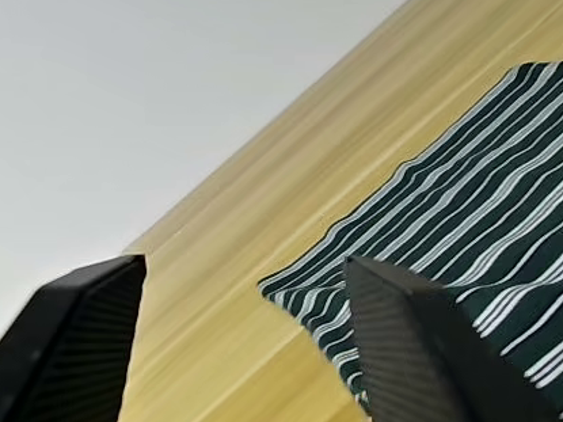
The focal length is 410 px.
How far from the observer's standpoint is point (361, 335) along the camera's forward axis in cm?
9.5

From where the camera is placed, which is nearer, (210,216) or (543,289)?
(543,289)

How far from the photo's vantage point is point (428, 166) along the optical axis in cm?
35.0

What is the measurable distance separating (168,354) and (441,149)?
0.296 meters

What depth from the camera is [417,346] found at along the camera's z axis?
2.62 inches

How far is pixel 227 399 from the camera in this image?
0.902ft

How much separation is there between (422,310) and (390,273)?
15mm

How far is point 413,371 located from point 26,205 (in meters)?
0.658

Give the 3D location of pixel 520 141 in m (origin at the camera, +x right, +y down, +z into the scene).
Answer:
(0.165, -0.048, 0.307)

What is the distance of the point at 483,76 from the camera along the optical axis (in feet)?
1.337

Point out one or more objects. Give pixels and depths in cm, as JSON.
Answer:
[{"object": "shirt", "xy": [529, 204], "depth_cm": 25.6}]

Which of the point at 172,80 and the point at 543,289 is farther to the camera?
the point at 172,80

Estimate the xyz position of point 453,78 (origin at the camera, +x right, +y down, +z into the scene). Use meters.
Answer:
(0.173, -0.135, 0.441)

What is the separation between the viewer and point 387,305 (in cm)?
7.8

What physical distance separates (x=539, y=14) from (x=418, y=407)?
48.7 centimetres

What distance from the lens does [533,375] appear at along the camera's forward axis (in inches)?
6.78

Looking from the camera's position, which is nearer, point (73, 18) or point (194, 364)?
point (194, 364)

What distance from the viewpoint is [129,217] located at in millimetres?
652
